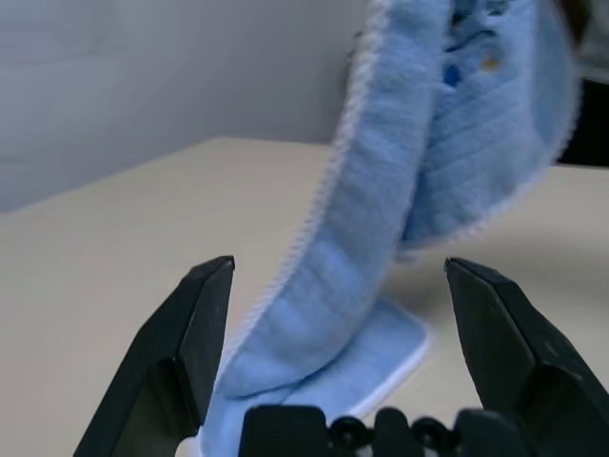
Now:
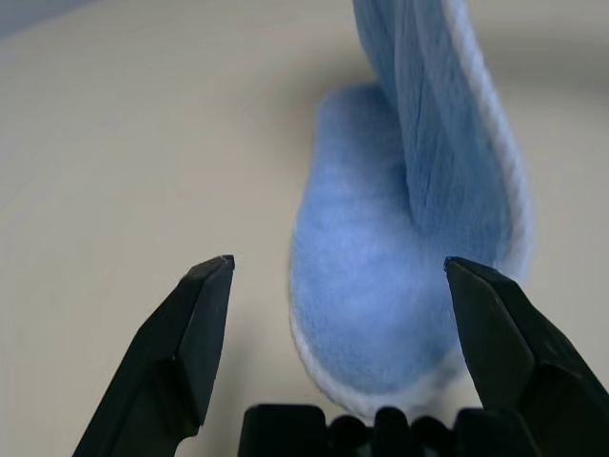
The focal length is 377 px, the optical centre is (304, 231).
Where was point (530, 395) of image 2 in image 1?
on the gripper
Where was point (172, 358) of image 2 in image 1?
on the gripper
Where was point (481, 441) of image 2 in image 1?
on the gripper
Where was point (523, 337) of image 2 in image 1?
on the gripper
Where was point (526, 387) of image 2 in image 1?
on the gripper
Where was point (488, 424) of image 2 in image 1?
on the gripper
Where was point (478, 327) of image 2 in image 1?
on the gripper
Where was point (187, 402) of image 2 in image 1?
on the gripper
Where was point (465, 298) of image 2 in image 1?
on the gripper
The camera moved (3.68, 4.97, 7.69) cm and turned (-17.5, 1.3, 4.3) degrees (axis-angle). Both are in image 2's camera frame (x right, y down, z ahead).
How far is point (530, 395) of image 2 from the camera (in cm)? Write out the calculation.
Same point in image 1: it moves with the camera, so can't triangulate
Estimated depth ≈ 7.5 cm
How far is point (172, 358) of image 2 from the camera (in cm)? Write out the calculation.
Same point in image 1: it moves with the camera, so can't triangulate
Estimated depth ≈ 7.5 cm
